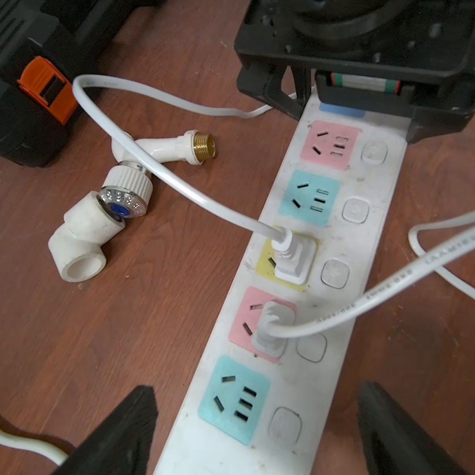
Measured against the power strip, the white valve fitting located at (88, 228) falls to the left in the image.
Relative to the white plug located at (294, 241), the white valve fitting in camera depth is farther.
The white valve fitting sits, compared with the white plug, to the left in the photo.
